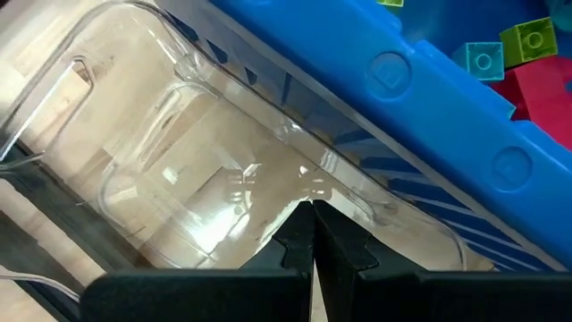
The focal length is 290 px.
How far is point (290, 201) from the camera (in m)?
0.263
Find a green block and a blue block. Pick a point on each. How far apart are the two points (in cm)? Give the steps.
Green block: at (529, 39), depth ≈ 24.3 cm
Blue block: at (479, 57), depth ≈ 23.8 cm
Gap in the image plane ≈ 4.8 cm
Depth gap = 24.3 - 23.8 = 0.5 cm
Total distance = sqrt(gap in the image plane^2 + depth gap^2) = sqrt(4.8^2 + 0.5^2) = 4.8 cm
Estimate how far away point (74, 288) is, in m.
0.247
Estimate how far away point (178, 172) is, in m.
0.258
